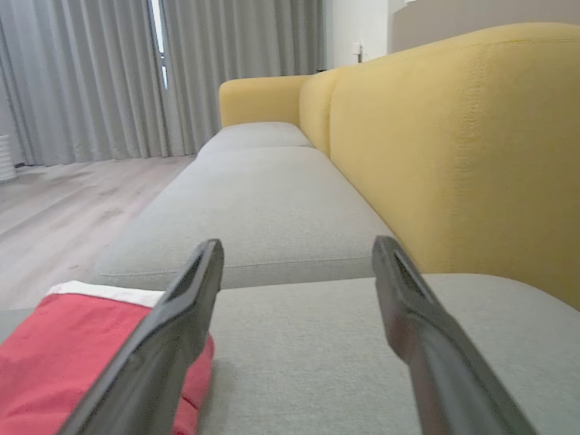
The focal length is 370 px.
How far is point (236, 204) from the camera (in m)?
0.793
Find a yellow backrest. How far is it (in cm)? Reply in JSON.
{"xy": [485, 122], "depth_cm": 52.1}
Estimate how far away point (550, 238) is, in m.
0.572
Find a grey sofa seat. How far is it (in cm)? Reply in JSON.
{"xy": [266, 199], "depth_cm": 81.8}
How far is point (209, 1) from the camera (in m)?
3.247
